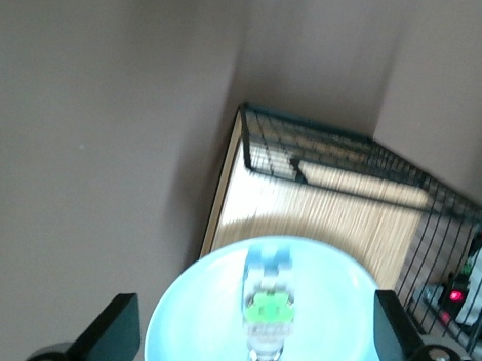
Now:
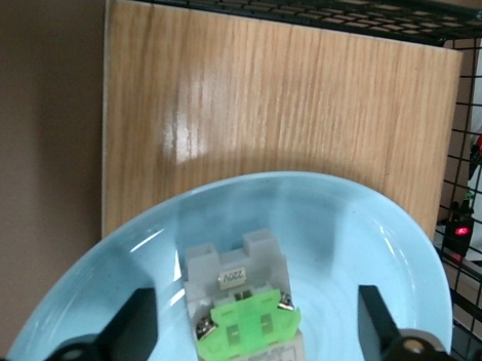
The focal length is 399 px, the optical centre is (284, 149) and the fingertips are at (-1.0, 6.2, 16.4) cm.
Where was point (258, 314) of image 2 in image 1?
[275, 305]
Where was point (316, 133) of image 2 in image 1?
[329, 221]
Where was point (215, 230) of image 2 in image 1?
[266, 258]
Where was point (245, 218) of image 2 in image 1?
[281, 256]
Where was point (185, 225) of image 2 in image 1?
[251, 252]
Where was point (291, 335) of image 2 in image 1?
[290, 319]
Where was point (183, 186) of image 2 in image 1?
[254, 235]
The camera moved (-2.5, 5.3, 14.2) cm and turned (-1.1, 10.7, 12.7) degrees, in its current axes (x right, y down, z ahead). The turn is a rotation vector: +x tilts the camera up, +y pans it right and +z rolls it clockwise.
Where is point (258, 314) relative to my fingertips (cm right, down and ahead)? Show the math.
Match in image 1: (275, 305)
Lens distortion: small
Without the rotation = (275, 305) rotated by (1.1, -10.7, -12.7) degrees = (235, 305)
Disparity in x = 235 - 258 = -23 px
Pixels from centre = 235 - 284 = -49 px
Depth = (focal length * move right - pixels from centre * move ahead) / disparity = (399 * (-2.5) - (-49) * 14.2) / (-23) = (-997.5 - (-695.8)) / (-23) = -301.7 / (-23) = 13.1 cm
Right of the camera = (x - centre x) * depth / focal length = (258 - 284) * 13.1 / 399 = -0.9 cm
Down from the camera = (y - centre y) * depth / focal length = (314 - 149) * 13.1 / 399 = 5.4 cm
From the fingertips = (right, down, depth) - fingertips = (-0.9, 5.4, 13.1) - (-1.0, 6.2, 16.4) = (0.1, -0.8, -3.3) cm
Would the fingertips close on that exact spot? maybe
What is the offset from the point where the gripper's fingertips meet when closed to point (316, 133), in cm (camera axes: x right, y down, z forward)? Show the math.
Match in image 1: (329, 221)
Lens distortion: small
Without the rotation = (329, 221) rotated by (1.1, -10.7, -12.7) degrees = (269, 209)
Disparity in y = 209 - 133 = 76 px
Pixels from centre = 209 - 149 = 60 px
Depth = (focal length * move down - pixels from centre * move ahead) / disparity = (399 * 5.3 - 60 * 14.2) / 76 = (2114.7 - 852) / 76 = 1262.7 / 76 = 16.6 cm
Right of the camera = (x - centre x) * depth / focal length = (316 - 284) * 16.6 / 399 = 1.3 cm
Down from the camera = (y - centre y) * depth / focal length = (133 - 149) * 16.6 / 399 = -0.7 cm
From the fingertips = (right, down, depth) - fingertips = (1.3, -0.7, 16.6) - (-1.0, 6.2, 16.4) = (2.3, -6.9, 0.2) cm
Would the fingertips close on that exact spot? no
